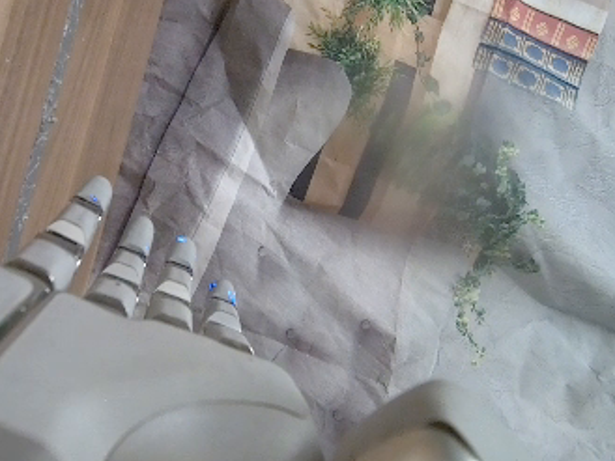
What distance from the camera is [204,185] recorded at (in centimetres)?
52.0

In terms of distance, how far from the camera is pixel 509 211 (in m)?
0.60

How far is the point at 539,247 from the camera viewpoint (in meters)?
0.61

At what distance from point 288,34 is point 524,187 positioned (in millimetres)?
345

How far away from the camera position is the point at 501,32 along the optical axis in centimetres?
60.8

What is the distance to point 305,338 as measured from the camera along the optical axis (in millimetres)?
548

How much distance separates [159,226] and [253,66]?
22.7 cm

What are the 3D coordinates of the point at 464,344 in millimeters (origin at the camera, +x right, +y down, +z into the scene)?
(193, 137, 616)

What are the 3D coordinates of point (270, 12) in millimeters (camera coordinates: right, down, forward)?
(-50, -254, 523)

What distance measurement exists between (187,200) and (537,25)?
1.622ft

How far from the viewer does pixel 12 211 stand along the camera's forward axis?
22.1 centimetres

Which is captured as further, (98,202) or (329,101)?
(329,101)

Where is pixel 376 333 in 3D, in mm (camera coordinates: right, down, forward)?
(80, 121, 575)

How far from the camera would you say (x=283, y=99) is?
21.50 inches

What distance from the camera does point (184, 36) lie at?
0.52 meters

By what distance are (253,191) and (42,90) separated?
0.34 meters

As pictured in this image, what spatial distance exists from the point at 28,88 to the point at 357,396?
48.7cm

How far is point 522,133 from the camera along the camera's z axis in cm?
61.3

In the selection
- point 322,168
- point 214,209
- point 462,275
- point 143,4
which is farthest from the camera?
point 462,275

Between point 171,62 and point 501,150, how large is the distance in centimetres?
43.3

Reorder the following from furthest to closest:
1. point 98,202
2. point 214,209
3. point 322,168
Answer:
point 322,168
point 214,209
point 98,202

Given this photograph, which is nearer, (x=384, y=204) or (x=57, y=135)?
(x=57, y=135)

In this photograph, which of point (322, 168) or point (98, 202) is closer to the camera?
point (98, 202)
